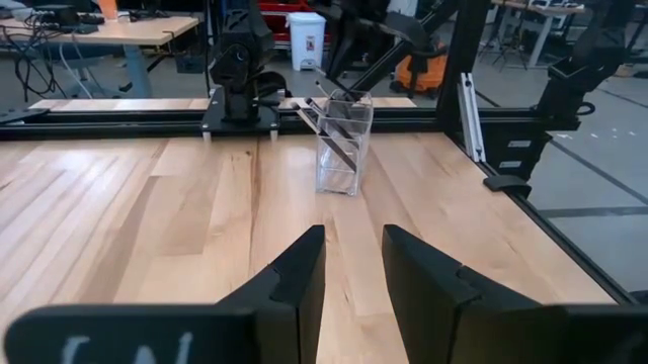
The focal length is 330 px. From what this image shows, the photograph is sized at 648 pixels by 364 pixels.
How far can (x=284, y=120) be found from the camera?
0.559m

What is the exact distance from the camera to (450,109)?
573 millimetres

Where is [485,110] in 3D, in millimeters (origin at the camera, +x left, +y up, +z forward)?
(-314, 147, 645)

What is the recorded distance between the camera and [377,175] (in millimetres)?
466

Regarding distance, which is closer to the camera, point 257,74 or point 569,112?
point 257,74

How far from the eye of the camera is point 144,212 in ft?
1.216

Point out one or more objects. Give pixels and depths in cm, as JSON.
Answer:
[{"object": "organiser", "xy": [340, 144], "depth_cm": 41.4}]

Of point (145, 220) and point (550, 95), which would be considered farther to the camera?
point (550, 95)

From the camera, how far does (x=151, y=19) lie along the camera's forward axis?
1.870 meters

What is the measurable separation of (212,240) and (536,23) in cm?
518.8

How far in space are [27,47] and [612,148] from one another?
3811 millimetres

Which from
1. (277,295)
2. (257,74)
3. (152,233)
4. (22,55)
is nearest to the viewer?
(277,295)

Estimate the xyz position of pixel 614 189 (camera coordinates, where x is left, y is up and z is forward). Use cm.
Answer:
(-183.6, -3.0, 207.1)

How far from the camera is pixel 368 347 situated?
0.252 m

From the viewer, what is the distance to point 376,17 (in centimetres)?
37.6

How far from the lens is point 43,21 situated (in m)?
1.444

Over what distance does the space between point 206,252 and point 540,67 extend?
16.821ft

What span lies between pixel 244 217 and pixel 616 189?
2583 mm
